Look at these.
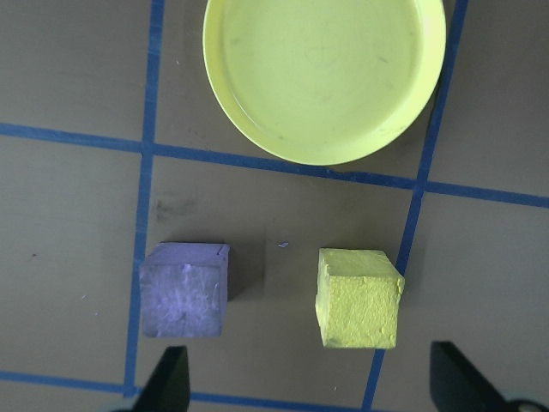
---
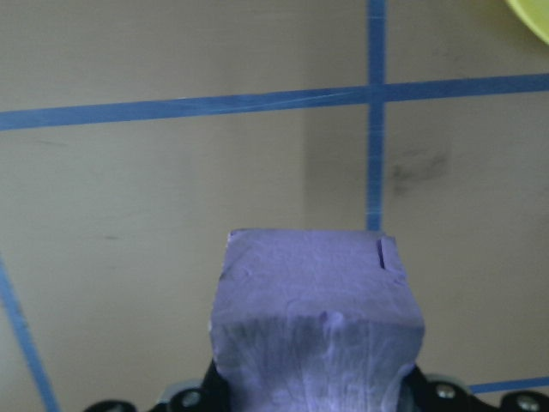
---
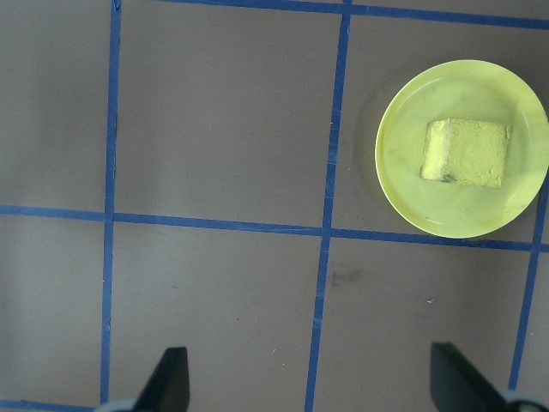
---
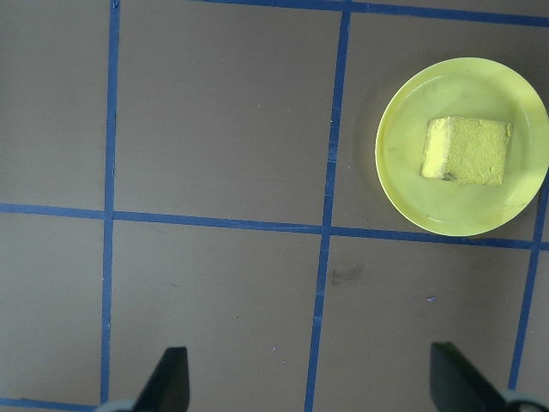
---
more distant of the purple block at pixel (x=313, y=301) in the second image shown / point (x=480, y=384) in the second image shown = Point (x=480, y=384) in the second image shown
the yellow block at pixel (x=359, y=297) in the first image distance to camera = 0.304 m
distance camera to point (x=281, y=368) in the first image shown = 0.389 m
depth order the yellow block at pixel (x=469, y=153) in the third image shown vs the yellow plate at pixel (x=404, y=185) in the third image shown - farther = The yellow plate
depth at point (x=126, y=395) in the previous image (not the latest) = 0.472 m
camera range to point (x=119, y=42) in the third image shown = 0.420 m
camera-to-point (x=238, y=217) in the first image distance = 0.350 m
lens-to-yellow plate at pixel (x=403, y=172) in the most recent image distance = 0.431 m
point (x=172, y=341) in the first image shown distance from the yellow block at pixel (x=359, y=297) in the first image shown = 0.189 m
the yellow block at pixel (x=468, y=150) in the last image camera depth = 0.369 m
